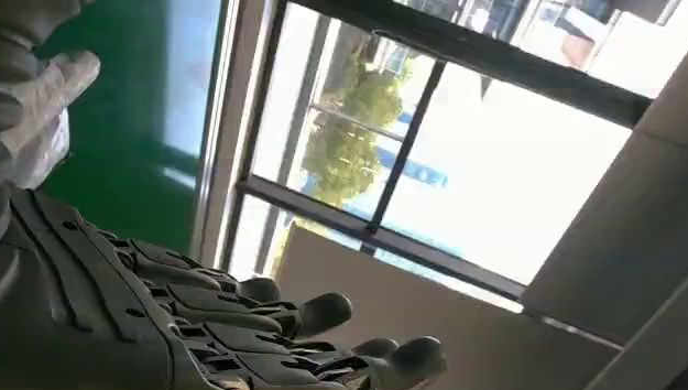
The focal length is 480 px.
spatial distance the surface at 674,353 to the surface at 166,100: 11.5 feet
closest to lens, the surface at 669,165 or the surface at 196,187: The surface at 196,187
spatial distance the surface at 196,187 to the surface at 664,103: 8.7 feet
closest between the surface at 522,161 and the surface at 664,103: The surface at 664,103
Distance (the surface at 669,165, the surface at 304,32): 7.7 feet
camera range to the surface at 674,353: 10.1 feet
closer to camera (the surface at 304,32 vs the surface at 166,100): The surface at 166,100
